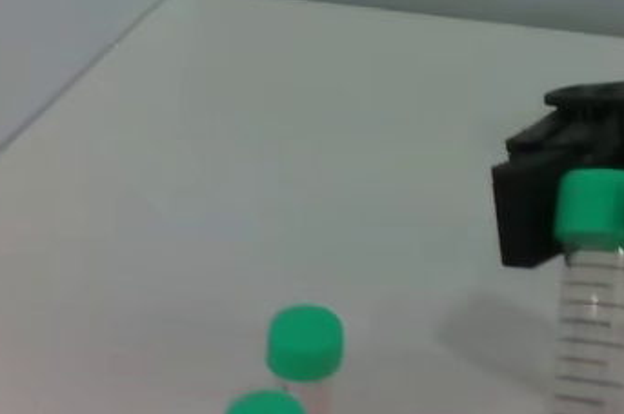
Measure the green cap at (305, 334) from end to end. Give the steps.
Physical size ≈ 2.1 cm
Endpoints: (305, 305), (305, 380)
Size in pixels = 380 − 305 = 75 px
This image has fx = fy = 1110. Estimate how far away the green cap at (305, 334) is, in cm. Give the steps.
Depth = focal length × physical size ÷ size in pixels = 1110 × 2.1 ÷ 75 = 31.1 cm
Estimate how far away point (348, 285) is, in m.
0.501
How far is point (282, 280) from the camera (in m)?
0.503
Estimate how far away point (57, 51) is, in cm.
63.0
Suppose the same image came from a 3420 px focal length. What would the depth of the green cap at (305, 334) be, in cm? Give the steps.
Depth = focal length × physical size ÷ size in pixels = 3420 × 2.1 ÷ 75 = 95.8 cm
